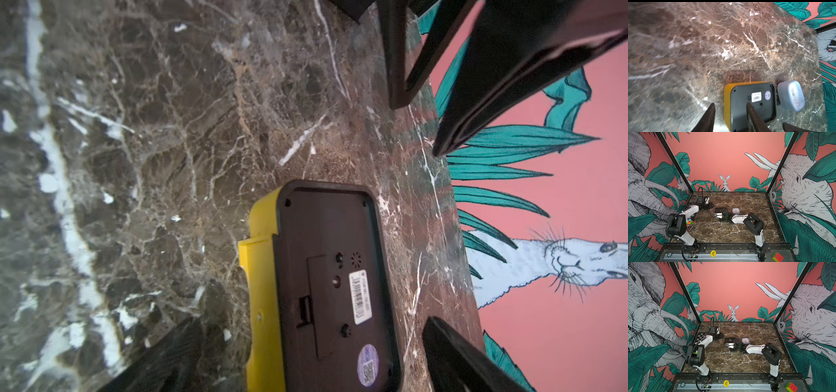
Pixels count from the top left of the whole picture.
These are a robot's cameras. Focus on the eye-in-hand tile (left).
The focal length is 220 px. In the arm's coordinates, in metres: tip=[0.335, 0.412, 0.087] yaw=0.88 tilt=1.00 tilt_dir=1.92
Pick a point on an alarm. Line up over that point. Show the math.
Alarm: at (326, 271)
Where the gripper would land: (279, 319)
Error right in the picture ≈ 0.033 m
Error up in the picture ≈ 0.025 m
Picture right, in the arm's axes = (cos(yaw), sin(yaw)) = (cos(0.88), sin(0.88)) = (0.637, 0.771)
Picture up, in the arm's axes = (-sin(yaw), cos(yaw)) = (-0.771, 0.637)
Move = error right × picture right + error up × picture up = 0.033 × (0.637, 0.771) + 0.025 × (-0.771, 0.637) = (0.002, 0.041) m
Goal = tip + move = (0.335, 0.412) + (0.002, 0.041) = (0.337, 0.453) m
Distance to move = √(0.002² + 0.041²) = 0.041 m
Lined up before moving (within 0.02 m)? 0.041 ≥ 0.02, so no
